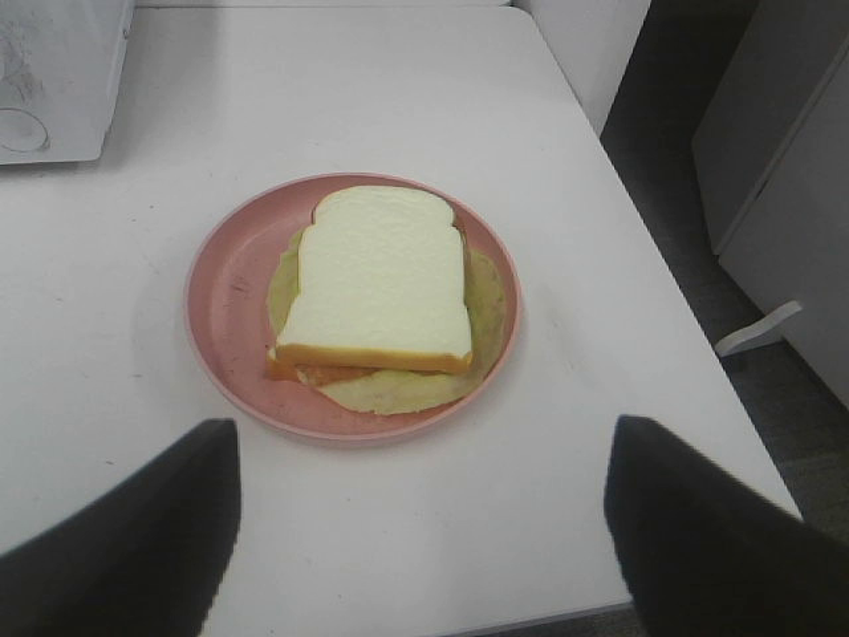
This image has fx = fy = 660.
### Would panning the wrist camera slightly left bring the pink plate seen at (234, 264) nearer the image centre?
yes

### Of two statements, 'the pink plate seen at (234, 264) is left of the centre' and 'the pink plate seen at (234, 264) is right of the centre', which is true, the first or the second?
the first

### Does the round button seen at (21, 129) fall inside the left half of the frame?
yes

